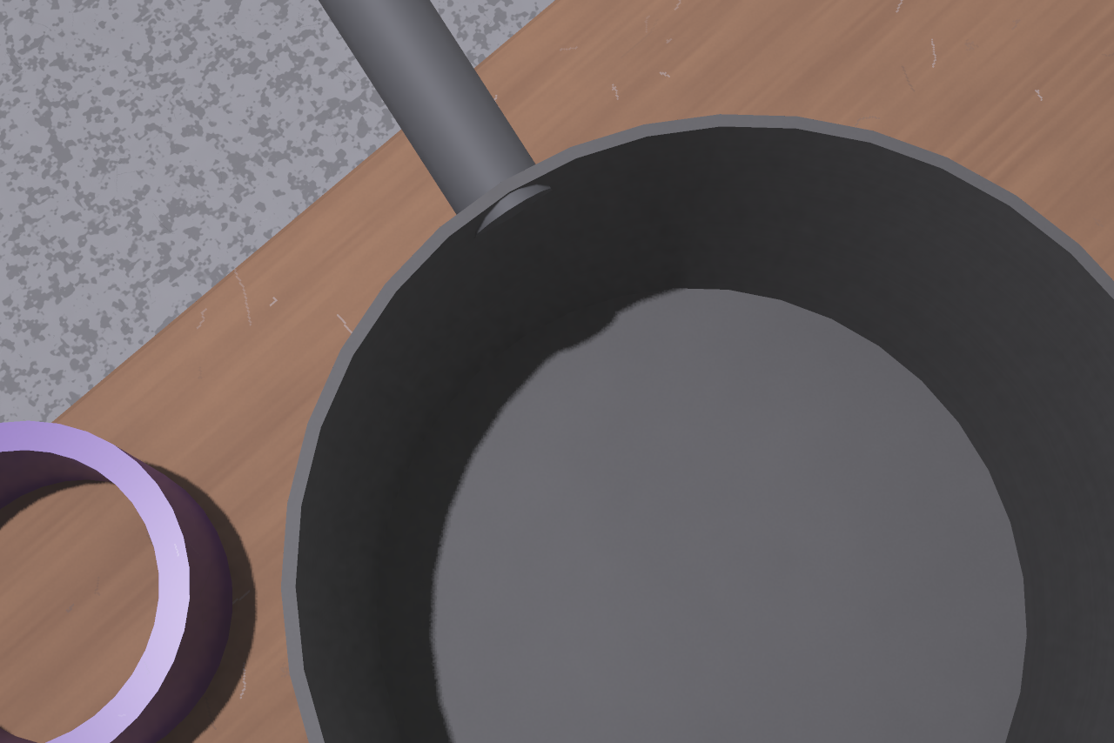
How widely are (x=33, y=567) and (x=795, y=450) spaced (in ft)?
0.744

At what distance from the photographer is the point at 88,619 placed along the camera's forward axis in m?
0.382

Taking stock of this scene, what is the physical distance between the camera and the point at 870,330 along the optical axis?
39.3cm

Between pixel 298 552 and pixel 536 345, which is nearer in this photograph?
pixel 298 552

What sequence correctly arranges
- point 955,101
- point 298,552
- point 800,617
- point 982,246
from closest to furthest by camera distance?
point 298,552 → point 982,246 → point 800,617 → point 955,101

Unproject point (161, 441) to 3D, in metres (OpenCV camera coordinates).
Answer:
(-0.119, 0.021, 0.395)

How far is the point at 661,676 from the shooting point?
14.81 inches

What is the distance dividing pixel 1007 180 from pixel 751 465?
0.126 m

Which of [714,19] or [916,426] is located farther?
[714,19]

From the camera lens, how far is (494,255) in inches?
12.64

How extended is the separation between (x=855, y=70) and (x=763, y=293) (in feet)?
0.278

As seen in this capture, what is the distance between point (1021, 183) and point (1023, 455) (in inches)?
3.94

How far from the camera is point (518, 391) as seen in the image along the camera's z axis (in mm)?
396

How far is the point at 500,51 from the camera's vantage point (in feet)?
1.402

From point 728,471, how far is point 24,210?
0.937 metres

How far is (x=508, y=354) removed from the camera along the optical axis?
39.9cm

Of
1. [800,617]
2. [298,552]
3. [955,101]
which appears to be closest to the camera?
[298,552]

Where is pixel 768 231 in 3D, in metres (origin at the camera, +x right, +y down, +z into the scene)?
(0.057, -0.038, 0.356)

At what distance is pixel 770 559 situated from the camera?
384mm

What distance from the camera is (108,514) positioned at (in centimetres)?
39.0

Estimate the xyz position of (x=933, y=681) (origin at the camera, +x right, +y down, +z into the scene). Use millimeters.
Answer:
(107, 89, 376)

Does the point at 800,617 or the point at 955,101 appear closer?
the point at 800,617

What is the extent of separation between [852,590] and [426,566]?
0.124 meters
